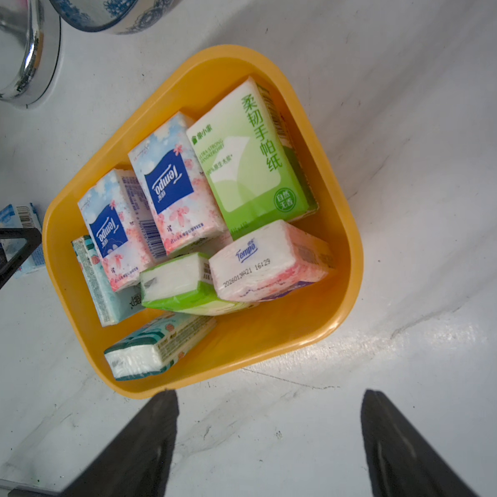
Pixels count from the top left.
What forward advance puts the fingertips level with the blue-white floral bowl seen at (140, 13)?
approx. 16.5 centimeters
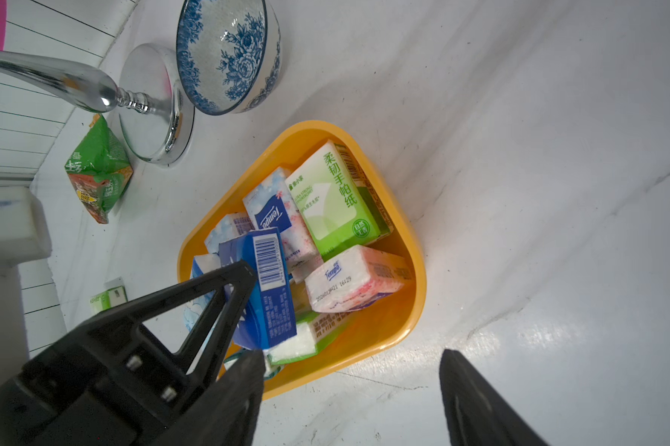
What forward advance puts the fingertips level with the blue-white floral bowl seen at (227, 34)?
approx. 25.5 centimeters
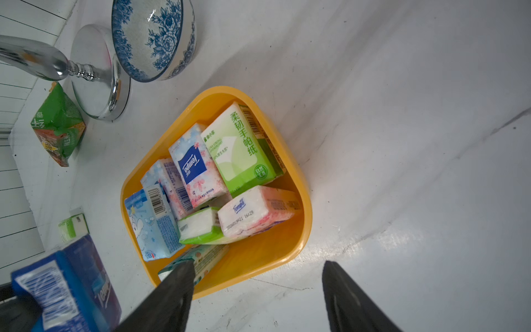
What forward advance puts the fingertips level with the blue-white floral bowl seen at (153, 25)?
approx. 23.8 centimeters
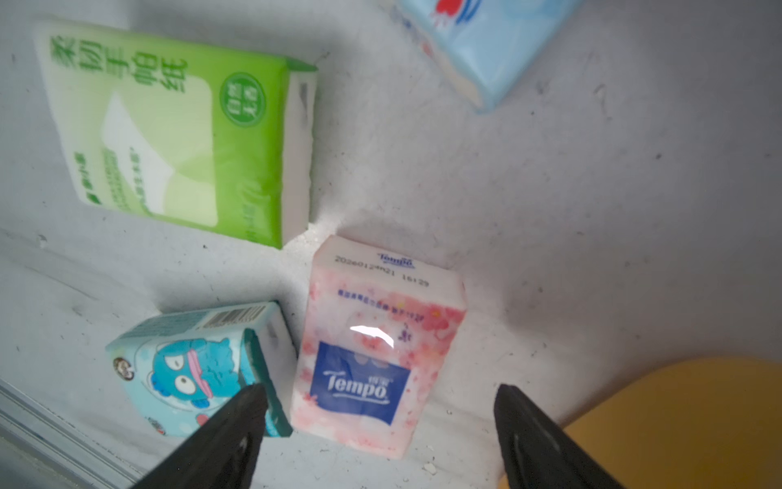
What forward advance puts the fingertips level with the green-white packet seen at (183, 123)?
approx. 1.8 centimeters
